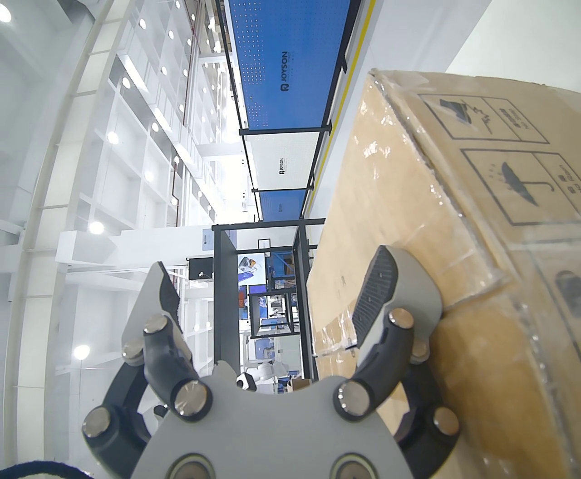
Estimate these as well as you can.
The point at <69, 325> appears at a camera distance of 2.76 m.
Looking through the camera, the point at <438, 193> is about 0.07 m away.
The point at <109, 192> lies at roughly 3.61 m from the camera.
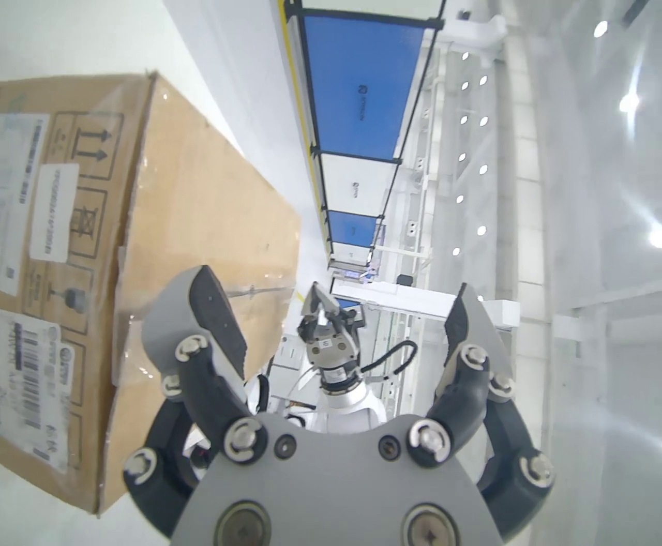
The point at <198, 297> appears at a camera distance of 0.09 m.
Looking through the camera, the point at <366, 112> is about 2.50 m away.
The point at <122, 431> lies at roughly 0.13 m from the camera.
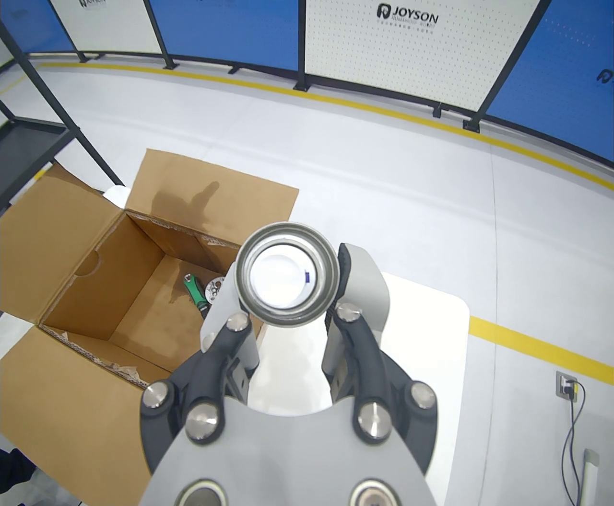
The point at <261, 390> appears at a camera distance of 0.42 m.
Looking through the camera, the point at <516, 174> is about 1.62 m away.
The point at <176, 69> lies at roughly 2.08 m from the camera.
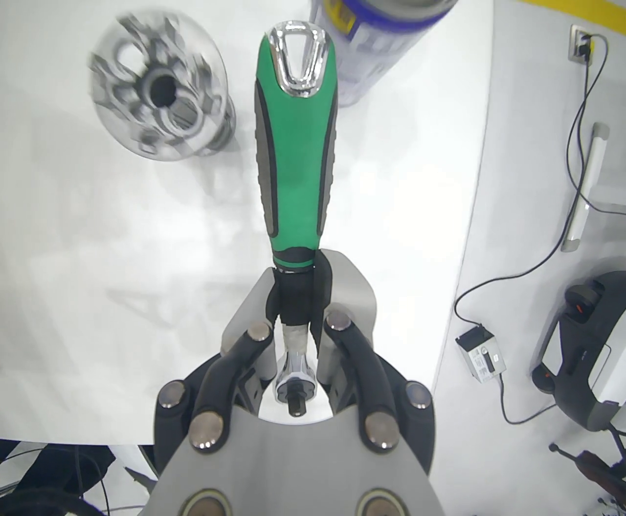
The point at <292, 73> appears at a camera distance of 0.07 m.
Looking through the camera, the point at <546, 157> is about 0.75 m away.
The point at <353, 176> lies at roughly 0.17 m from the camera.
